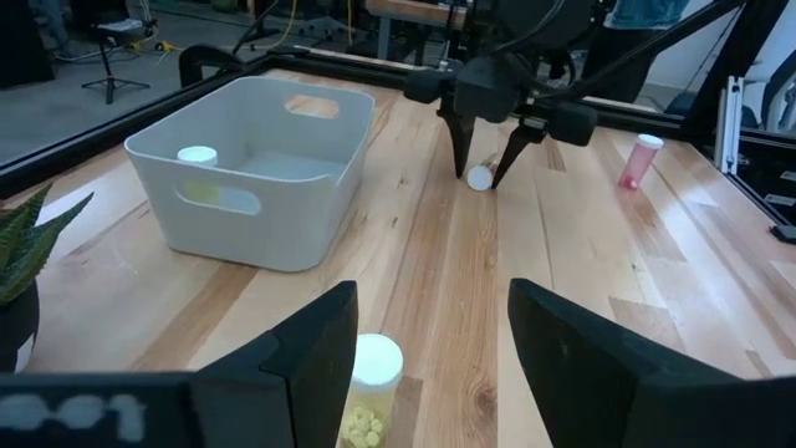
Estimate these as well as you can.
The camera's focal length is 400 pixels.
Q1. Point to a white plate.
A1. no white plate visible

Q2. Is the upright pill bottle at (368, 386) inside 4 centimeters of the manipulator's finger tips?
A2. no

